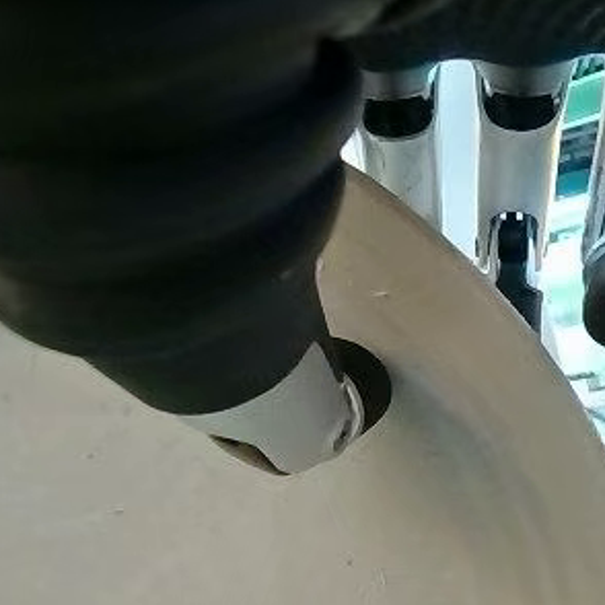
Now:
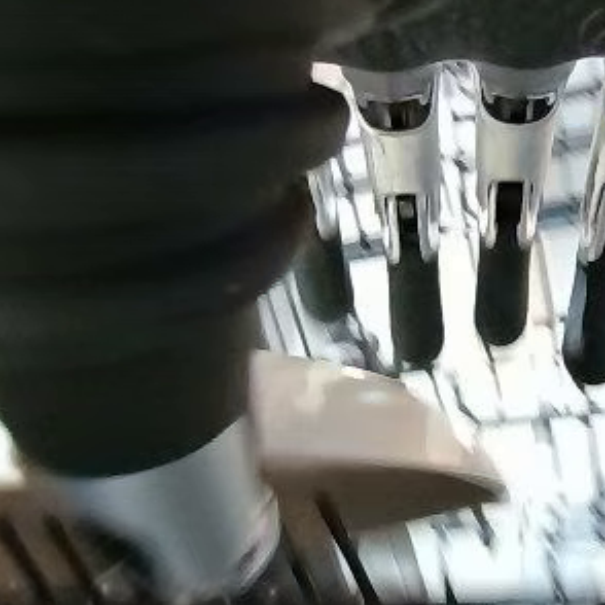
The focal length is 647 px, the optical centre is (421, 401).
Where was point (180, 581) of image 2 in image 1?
on the gripper
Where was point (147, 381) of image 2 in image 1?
on the gripper
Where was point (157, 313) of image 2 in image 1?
on the gripper
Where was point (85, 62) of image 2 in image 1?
on the gripper
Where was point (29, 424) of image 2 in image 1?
on the gripper
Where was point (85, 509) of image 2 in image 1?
on the gripper
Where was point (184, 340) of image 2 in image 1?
on the gripper
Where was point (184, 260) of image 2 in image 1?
on the gripper
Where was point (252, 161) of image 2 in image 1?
on the gripper
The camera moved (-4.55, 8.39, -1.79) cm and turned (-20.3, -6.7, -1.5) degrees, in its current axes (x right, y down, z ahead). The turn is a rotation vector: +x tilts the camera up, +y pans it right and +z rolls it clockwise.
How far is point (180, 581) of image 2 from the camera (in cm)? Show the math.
In image 1: it moves with the camera, so can't triangulate
Depth ~ 10.1 cm
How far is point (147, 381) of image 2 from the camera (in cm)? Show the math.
In image 1: it moves with the camera, so can't triangulate
Depth ~ 6.8 cm
